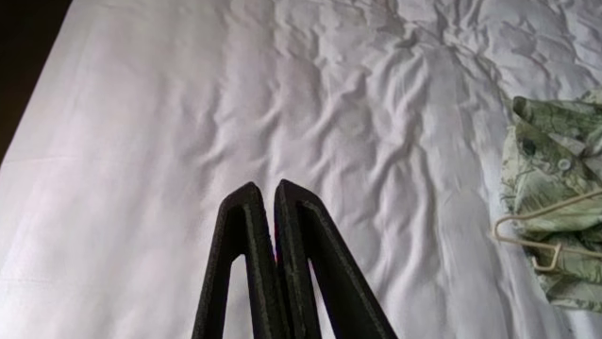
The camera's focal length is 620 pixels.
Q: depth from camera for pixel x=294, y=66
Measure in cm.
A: 81.8 centimetres
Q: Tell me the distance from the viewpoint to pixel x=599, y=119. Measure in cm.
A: 73.6 centimetres
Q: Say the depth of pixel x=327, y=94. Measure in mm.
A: 793 millimetres
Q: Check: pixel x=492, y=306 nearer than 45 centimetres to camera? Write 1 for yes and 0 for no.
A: 0
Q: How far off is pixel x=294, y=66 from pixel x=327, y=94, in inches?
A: 2.5 inches
